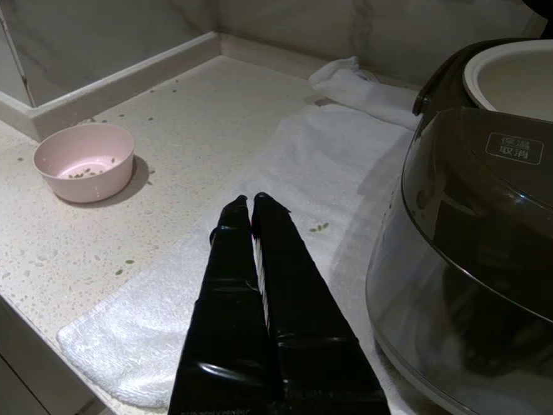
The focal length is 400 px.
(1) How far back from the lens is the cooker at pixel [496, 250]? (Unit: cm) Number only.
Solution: 17.5
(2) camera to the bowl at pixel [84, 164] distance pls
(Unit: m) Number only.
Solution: 0.531
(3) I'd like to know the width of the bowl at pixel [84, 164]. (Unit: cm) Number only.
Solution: 12.0
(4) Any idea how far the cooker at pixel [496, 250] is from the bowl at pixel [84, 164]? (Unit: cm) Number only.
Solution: 47.9
